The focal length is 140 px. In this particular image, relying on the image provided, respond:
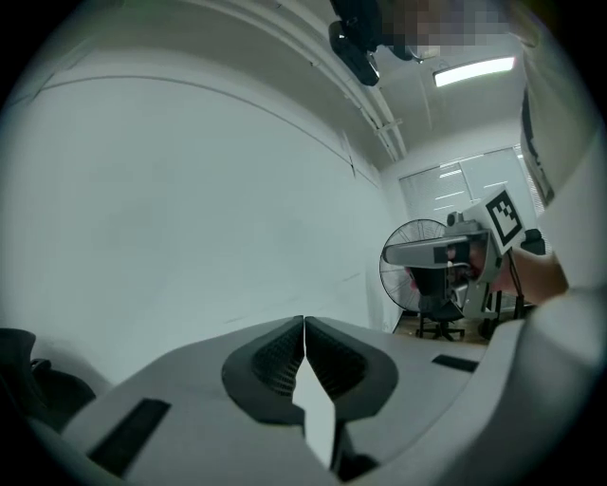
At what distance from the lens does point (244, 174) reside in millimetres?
547

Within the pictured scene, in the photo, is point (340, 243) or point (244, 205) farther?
point (340, 243)

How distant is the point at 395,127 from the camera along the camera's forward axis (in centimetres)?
141.6

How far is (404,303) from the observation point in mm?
1034

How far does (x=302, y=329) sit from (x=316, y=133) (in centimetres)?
137.5

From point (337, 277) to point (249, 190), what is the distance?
2.251ft

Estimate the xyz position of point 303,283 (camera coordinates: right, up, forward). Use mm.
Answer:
(-1, -185, 671)

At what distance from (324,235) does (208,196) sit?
0.629m

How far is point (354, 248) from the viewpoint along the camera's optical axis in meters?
1.075

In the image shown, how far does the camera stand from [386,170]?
7.685 feet

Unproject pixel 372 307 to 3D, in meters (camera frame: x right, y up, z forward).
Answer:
(0.630, -0.570, 1.171)

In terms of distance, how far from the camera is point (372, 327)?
1.137 metres

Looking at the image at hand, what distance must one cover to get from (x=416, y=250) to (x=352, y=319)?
97.4cm

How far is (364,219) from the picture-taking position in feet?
4.350

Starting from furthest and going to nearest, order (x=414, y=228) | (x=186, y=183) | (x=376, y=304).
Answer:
1. (x=376, y=304)
2. (x=414, y=228)
3. (x=186, y=183)

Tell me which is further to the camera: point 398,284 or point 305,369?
point 398,284

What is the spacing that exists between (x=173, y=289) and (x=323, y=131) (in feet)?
5.127

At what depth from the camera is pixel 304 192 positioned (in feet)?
2.587

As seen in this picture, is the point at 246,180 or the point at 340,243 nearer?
the point at 246,180

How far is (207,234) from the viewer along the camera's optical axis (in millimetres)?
425

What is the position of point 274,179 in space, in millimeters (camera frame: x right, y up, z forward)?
(-139, 317, 656)

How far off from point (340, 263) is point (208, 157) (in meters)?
0.893

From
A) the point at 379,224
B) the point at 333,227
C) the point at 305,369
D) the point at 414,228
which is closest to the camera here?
the point at 305,369
